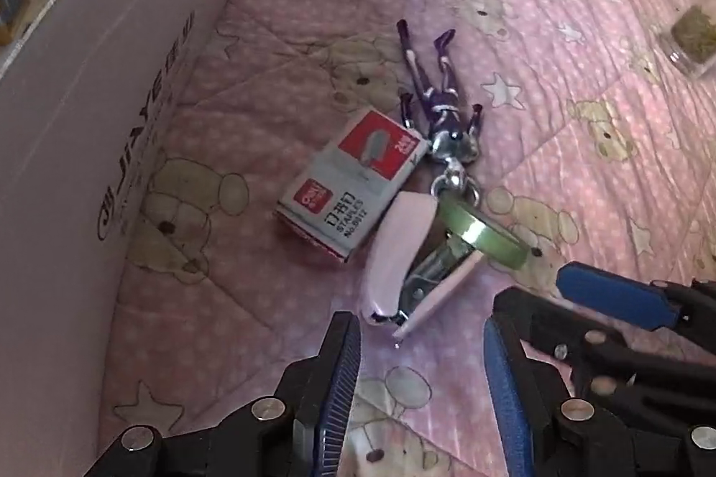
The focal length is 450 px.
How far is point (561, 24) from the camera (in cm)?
34.1
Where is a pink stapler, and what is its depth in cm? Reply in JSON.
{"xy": [429, 241], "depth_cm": 18.4}
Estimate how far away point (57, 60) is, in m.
0.065
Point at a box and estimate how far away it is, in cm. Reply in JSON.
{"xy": [349, 183], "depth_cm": 18.6}
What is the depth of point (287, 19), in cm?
23.5
